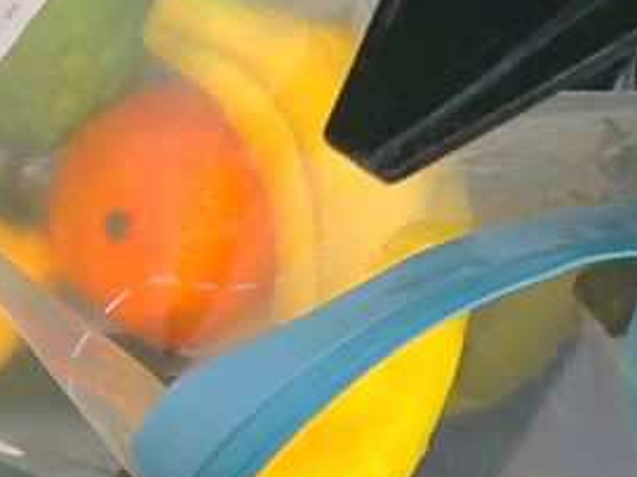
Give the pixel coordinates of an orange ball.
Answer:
[163, 215]

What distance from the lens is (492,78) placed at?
0.119 meters

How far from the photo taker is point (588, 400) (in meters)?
0.502

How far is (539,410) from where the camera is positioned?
0.495 m

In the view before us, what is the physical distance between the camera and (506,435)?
19.32 inches

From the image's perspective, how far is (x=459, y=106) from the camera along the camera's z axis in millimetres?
122

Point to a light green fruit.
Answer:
(90, 31)

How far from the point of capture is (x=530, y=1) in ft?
0.383

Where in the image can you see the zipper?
(346, 355)

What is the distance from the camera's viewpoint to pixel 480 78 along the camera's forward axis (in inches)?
4.70

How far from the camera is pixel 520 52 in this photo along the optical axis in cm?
11.7
